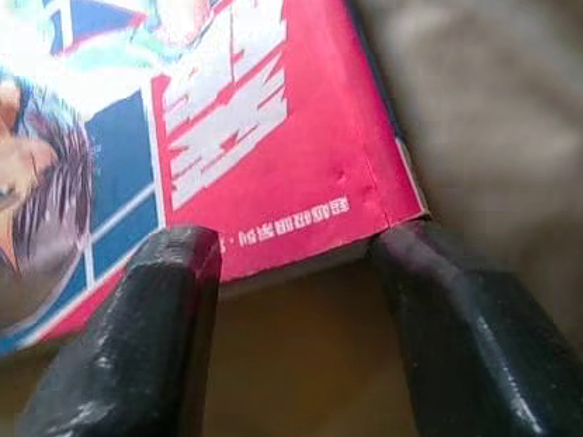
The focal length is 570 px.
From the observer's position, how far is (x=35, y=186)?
0.470 feet

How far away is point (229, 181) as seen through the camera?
0.413ft

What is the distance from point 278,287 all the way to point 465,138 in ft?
0.155

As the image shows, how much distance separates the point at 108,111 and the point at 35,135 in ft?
0.066

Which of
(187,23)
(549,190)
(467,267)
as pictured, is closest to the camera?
(467,267)

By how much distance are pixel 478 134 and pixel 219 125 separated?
59 mm

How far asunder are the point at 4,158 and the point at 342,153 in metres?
0.090

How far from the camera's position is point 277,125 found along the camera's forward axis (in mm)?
125

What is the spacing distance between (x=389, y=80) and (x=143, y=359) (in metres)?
0.081

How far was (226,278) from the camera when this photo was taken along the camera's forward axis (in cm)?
11.8

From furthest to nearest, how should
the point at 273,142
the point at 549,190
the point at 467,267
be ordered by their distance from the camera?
the point at 273,142 → the point at 549,190 → the point at 467,267

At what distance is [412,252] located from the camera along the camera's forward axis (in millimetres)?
92

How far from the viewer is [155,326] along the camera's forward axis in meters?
0.064

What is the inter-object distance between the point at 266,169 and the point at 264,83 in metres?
0.023

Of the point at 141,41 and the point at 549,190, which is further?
the point at 141,41

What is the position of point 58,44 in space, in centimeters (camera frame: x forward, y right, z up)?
(15.5, -6.5, 4.9)

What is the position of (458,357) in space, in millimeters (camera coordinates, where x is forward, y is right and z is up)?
(69, 20, -17)

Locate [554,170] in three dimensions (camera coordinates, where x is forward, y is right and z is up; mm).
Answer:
(104, 48, 9)

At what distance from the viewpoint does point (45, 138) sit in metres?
0.146

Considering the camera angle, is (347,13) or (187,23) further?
(187,23)

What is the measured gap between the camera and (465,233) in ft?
0.346

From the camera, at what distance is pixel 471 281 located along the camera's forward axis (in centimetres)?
7.4

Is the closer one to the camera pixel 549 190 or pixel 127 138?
pixel 549 190
